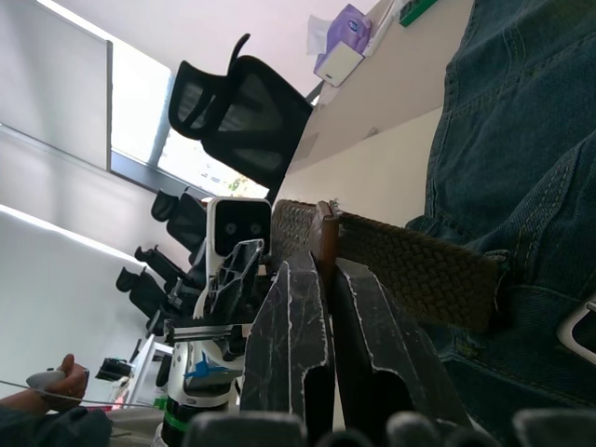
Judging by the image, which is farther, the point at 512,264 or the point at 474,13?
the point at 474,13

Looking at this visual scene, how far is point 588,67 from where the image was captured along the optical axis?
22.7cm

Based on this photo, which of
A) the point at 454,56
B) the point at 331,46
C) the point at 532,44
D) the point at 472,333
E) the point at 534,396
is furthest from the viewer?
the point at 331,46

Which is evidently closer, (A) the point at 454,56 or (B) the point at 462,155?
(B) the point at 462,155

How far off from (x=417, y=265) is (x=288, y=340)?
10.8 cm

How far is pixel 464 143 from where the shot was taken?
1.005 ft

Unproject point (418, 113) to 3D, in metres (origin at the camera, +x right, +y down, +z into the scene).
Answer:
(0.138, -0.124, 0.412)

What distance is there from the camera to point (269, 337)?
64mm

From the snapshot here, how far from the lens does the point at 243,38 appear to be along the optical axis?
1.004 metres

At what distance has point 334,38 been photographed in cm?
70.3

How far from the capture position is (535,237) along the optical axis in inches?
7.35

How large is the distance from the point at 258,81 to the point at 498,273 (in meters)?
0.952

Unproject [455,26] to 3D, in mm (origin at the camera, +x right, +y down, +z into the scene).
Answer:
(186, -231, 423)

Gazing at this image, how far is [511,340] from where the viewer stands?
7.05 inches

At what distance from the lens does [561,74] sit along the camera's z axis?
9.54 inches

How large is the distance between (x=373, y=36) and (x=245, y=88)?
1.612ft

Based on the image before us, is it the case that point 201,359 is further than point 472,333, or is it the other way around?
point 201,359

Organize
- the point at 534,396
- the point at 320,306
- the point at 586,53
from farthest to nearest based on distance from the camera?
the point at 586,53 > the point at 534,396 > the point at 320,306

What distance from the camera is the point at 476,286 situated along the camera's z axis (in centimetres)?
17.1

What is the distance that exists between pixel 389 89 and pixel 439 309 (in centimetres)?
43.0

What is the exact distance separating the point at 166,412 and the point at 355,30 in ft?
2.315

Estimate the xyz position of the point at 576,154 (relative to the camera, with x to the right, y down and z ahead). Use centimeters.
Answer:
(14.3, -3.5, 18.4)
